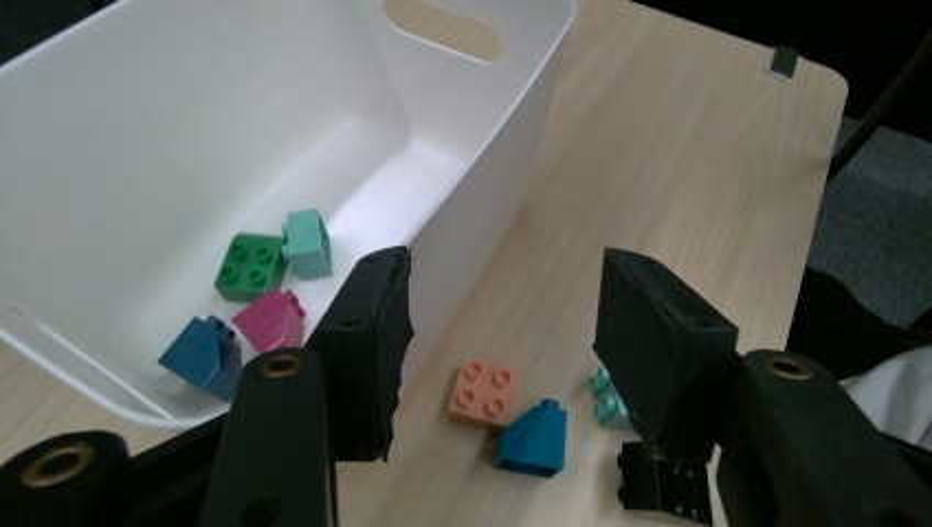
Prompt: If the two objects switched spots, which would shift right in the camera's view, the dark teal block at pixel (x=533, y=440) or the blue block at pixel (x=201, y=354)?
A) the blue block
B) the dark teal block
Response: A

Prompt: To put the mint block at pixel (x=306, y=244) dead centre, is aiming the camera a bit more to the right the correct fix?
A) no
B) yes
Response: A

Prompt: Is the pixel column number of the blue block at pixel (x=201, y=354) lower than that of the image's centre column?
A) yes
B) no
Response: A

Prompt: Which direction, right or left, would a camera pan that heads away from the black block at pixel (x=662, y=486)?
A) right
B) left
Response: B

Prompt: If this image were a map with north pointing down, which of the blue block at pixel (x=201, y=354) or the dark teal block at pixel (x=533, y=440) would lie further north?
A) the blue block
B) the dark teal block
Response: B

Prompt: To slide the light teal block at pixel (x=603, y=396) toward the pink block at pixel (x=271, y=319), which way do I push it, right or left, from the camera's view?
A) left
B) right
Response: A

